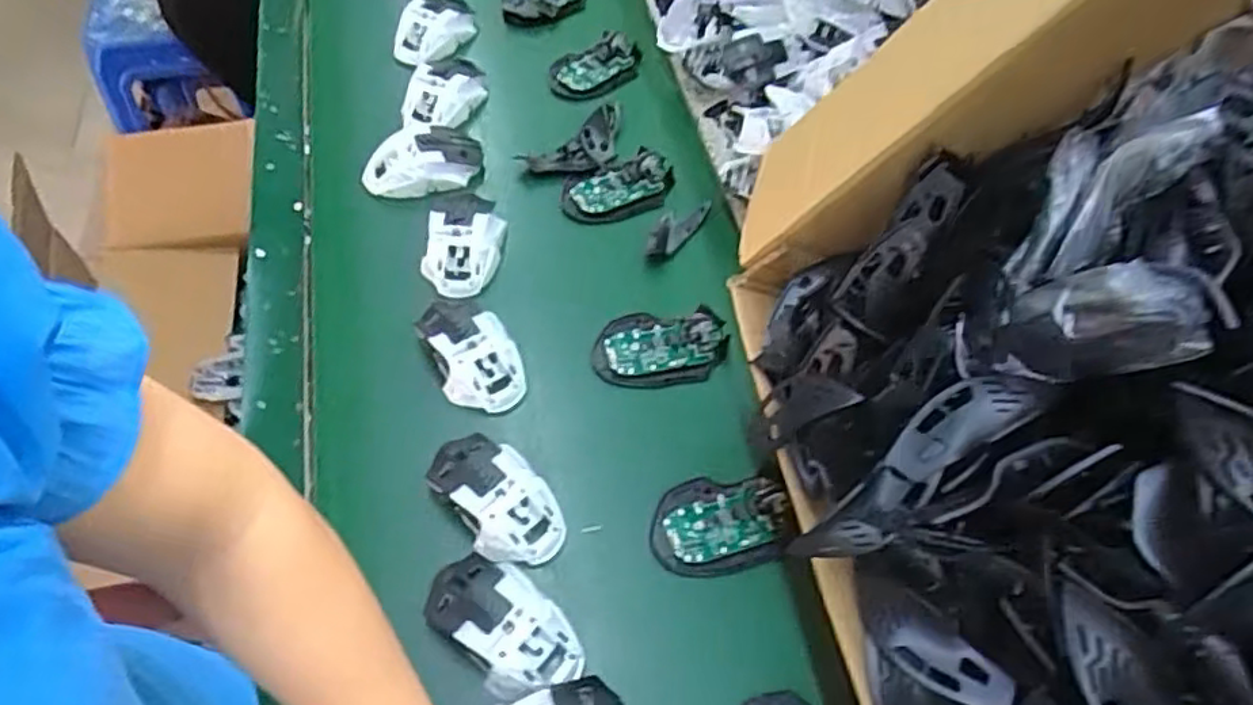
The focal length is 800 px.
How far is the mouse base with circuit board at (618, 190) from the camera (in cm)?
77.7
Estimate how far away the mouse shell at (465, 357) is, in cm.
66.3
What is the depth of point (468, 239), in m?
0.71
